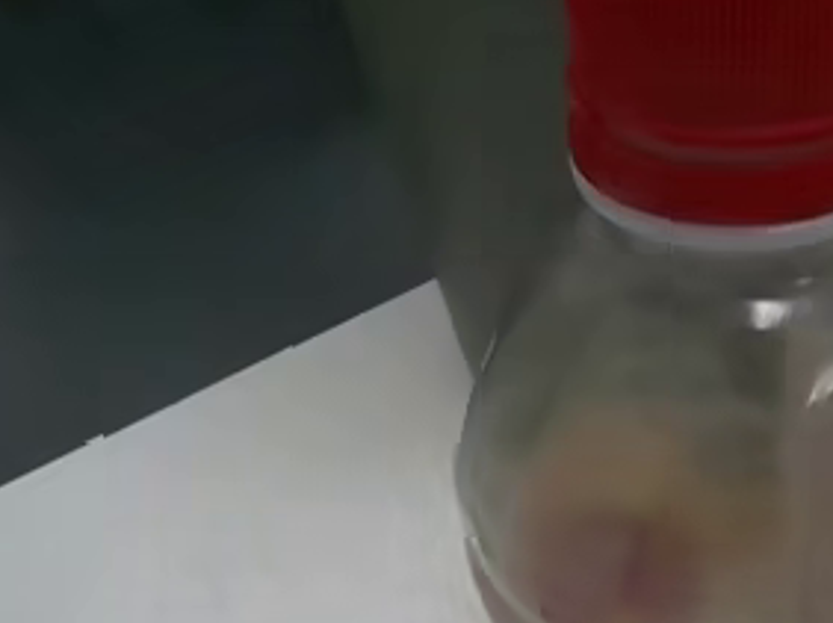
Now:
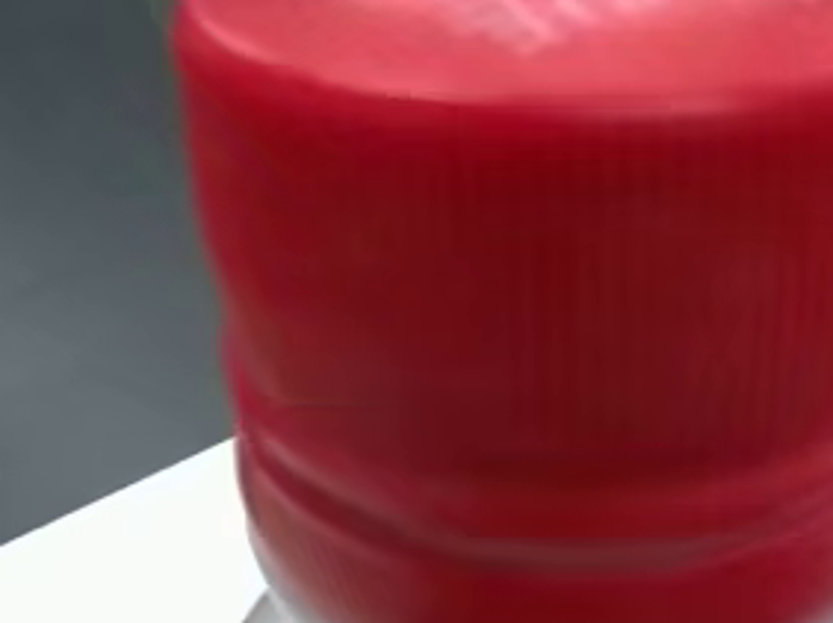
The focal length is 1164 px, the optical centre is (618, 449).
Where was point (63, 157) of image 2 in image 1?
[77, 159]
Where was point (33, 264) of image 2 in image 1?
[53, 261]
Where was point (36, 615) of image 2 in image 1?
[170, 469]
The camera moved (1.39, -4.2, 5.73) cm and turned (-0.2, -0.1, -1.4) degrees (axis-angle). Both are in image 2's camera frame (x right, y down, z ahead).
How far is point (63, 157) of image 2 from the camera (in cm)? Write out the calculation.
In image 1: (77, 159)
Lens distortion: small
With the camera's turn undone = (77, 159) rotated by (0.2, 0.1, 1.4) degrees = (86, 142)
Disparity in x = 86 − 63 = 23 px
Pixels from centre = 86 − 618 = -532 px
Depth = (focal length × move right − pixels from centre × move ahead) / disparity = (1164 × 1.39 − (-532) × 5.73) / 23 = (1617.96 − (-3048.36)) / 23 = 4666.32 / 23 = 202.9 cm
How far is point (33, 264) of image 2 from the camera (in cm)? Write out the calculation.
In image 1: (53, 261)
Lens distortion: small
With the camera's turn undone = (53, 261) rotated by (0.2, 0.1, 1.4) degrees = (60, 243)
Disparity in x = 60 − 33 = 27 px
Pixels from centre = 60 − 618 = -558 px
Depth = (focal length × move right − pixels from centre × move ahead) / disparity = (1164 × 1.39 − (-558) × 5.73) / 27 = (1617.96 − (-3197.34)) / 27 = 4815.3 / 27 = 178.3 cm
